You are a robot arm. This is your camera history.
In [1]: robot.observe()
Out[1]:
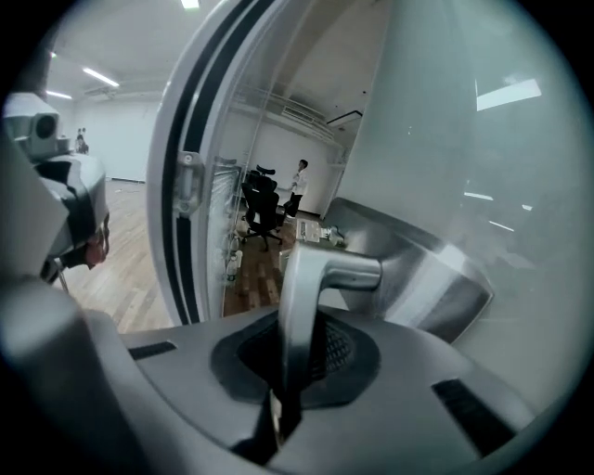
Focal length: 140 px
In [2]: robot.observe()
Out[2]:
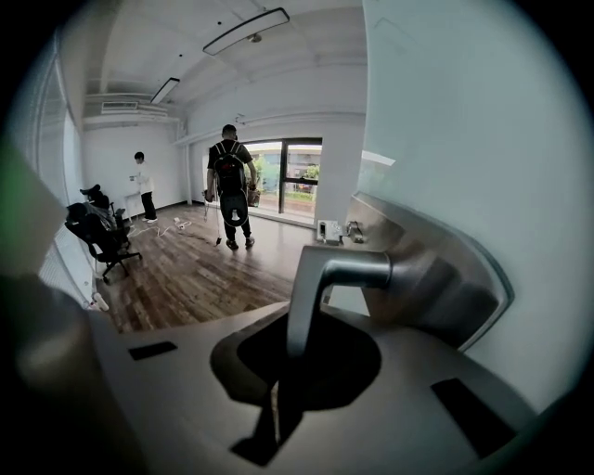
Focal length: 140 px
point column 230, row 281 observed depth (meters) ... 1.38
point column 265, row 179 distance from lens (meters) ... 3.35
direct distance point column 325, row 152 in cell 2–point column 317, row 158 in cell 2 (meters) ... 0.29
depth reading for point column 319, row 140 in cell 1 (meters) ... 4.62
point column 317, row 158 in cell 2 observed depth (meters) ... 2.62
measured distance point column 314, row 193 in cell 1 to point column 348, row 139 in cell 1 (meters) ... 2.49
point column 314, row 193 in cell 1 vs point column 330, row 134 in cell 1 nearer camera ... point column 330, row 134 in cell 1
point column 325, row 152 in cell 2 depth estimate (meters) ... 2.36
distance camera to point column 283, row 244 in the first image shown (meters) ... 2.53
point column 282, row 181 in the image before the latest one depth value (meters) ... 4.95
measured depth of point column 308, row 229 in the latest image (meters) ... 2.99
